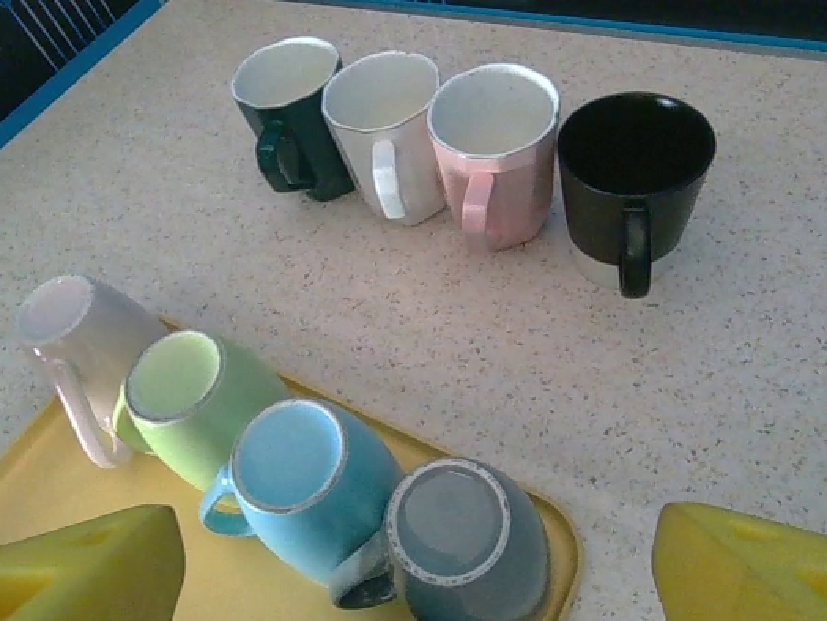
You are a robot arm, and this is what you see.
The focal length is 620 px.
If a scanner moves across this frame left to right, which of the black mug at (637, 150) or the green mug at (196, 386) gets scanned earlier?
the green mug
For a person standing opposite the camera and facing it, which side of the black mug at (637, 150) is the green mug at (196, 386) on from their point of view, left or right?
right
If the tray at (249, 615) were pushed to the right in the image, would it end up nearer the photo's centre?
yes
